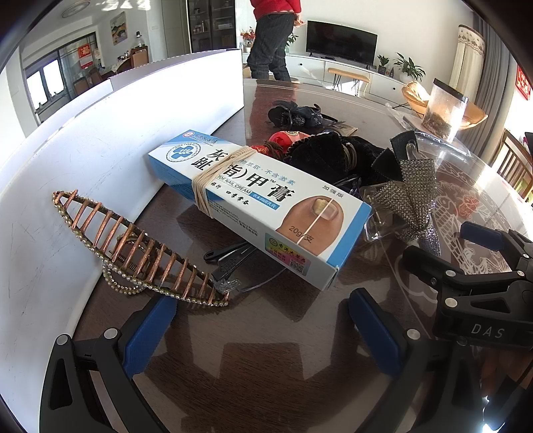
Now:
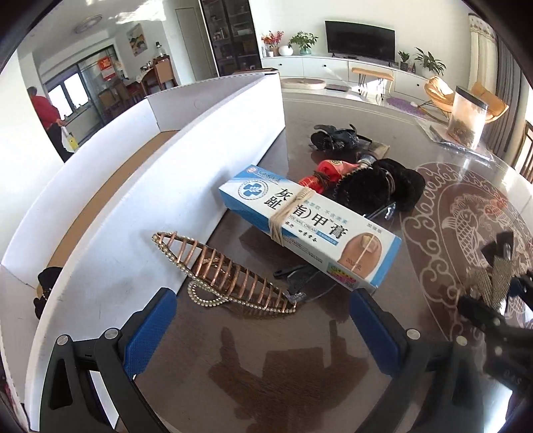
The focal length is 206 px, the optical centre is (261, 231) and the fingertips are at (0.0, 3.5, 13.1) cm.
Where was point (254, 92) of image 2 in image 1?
[207, 62]
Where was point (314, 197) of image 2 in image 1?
[254, 156]
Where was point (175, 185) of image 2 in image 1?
[98, 146]
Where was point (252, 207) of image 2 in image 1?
[177, 169]
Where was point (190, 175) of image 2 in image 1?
[115, 137]
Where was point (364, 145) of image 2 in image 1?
[329, 123]
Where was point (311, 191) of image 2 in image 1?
[251, 150]
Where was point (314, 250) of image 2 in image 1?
[246, 217]
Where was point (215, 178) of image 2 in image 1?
[148, 144]
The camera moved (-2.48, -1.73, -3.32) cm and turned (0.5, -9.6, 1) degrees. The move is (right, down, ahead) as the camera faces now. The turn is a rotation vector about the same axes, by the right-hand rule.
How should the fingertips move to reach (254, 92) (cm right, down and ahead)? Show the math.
In image 1: (207, 62)
Lens distortion: too large to triangulate
Estimated depth ~ 20.3 cm
Right of the camera ~ -0.8 cm
Down from the camera ~ -16.4 cm
Offset = (right, down, depth) - fingertips = (-0.8, -16.4, 20.3) - (0.0, 3.5, 13.1) = (-0.8, -19.9, 7.2) cm
Between the fingers? no
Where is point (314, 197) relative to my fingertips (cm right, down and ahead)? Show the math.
In image 1: (254, 156)
Lens distortion: small
Corrected for the turn = (254, 156) rotated by (-0.5, 9.6, -1) degrees = (287, 157)
Shift in y = 157 - 197 = -40 px
Pixels from centre = 157 - 231 = -74 px
Depth = (focal length * move down - pixels from centre * move ahead) / shift = (206 * (-1.73) - (-74) * (-3.32)) / (-40) = (-356.38 - 245.68) / (-40) = -602.06 / (-40) = 15.1 cm
Right of the camera ~ 4.0 cm
Down from the camera ~ -2.6 cm
Offset = (right, down, depth) - fingertips = (4.0, -2.6, 15.1) - (0.0, 3.5, 13.1) = (4.0, -6.1, 2.0) cm
Between the fingers? no
